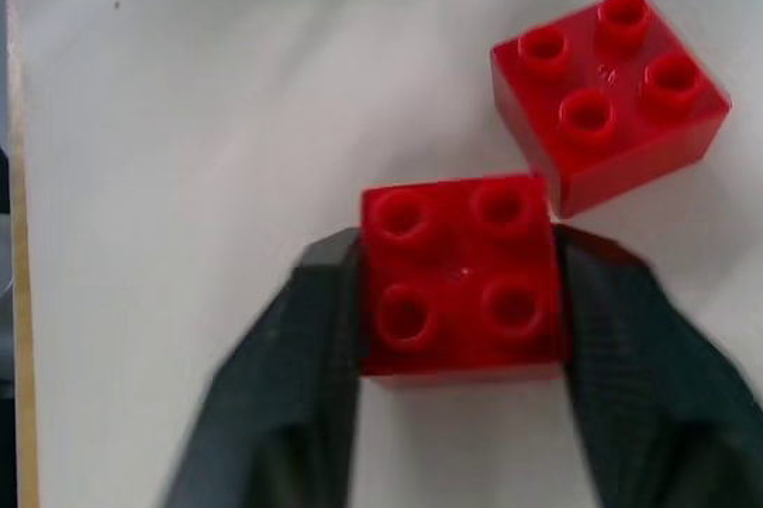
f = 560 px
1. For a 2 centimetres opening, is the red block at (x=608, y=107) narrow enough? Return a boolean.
false
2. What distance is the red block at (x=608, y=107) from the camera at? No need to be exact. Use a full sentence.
The camera sees the red block at (x=608, y=107) at a depth of 9 centimetres.
